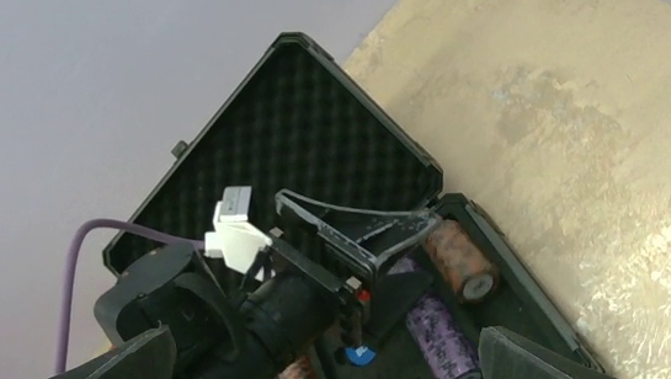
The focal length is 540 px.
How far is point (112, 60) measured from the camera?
0.667 meters

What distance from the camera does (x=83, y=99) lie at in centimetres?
68.4

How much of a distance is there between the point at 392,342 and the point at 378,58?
402 mm

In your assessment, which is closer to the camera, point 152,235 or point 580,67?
point 152,235

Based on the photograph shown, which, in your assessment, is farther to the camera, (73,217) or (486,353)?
(73,217)

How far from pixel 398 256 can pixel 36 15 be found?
1.674 ft

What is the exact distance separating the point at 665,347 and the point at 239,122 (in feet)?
1.356

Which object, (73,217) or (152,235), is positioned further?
(73,217)

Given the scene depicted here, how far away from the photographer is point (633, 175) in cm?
44.6

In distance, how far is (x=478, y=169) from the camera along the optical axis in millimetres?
552

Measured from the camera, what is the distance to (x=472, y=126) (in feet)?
1.898

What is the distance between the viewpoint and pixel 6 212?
740 mm

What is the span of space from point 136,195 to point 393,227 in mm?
528

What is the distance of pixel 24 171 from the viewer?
0.714 meters

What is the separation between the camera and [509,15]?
0.603 metres

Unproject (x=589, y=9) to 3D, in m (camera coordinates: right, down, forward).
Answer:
(0.253, -0.180, 0.537)

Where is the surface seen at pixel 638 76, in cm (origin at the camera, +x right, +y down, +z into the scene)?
(26.9, -10.0, 47.6)

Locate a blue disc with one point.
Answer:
[360,356]
